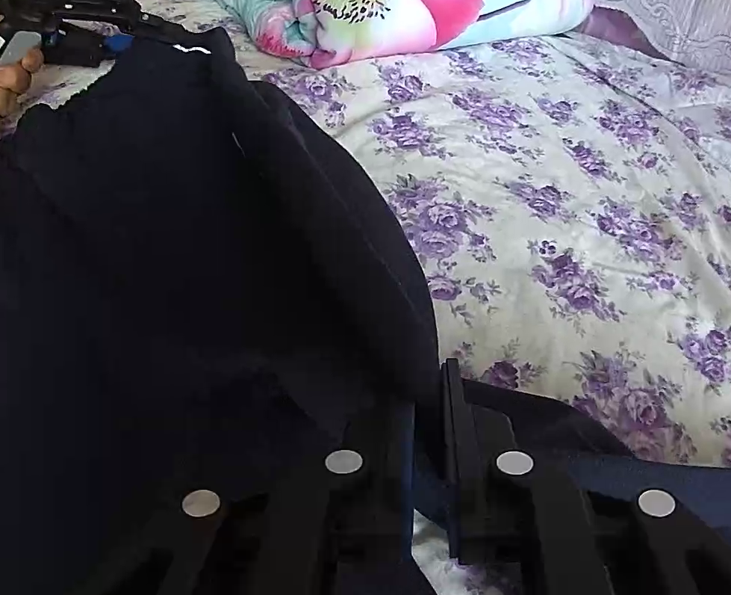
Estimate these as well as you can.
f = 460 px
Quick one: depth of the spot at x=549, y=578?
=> The distance between the lens and the spot at x=549, y=578 is 5.0 cm.
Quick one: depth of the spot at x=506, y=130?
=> The distance between the lens and the spot at x=506, y=130 is 34.9 cm.
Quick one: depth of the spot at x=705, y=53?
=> The distance between the lens and the spot at x=705, y=53 is 38.4 cm.
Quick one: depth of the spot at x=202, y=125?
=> The distance between the lens and the spot at x=202, y=125 is 20.0 cm.
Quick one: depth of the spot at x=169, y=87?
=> The distance between the lens and the spot at x=169, y=87 is 21.5 cm.
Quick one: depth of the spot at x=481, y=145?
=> The distance between the lens and the spot at x=481, y=145 is 32.7 cm.
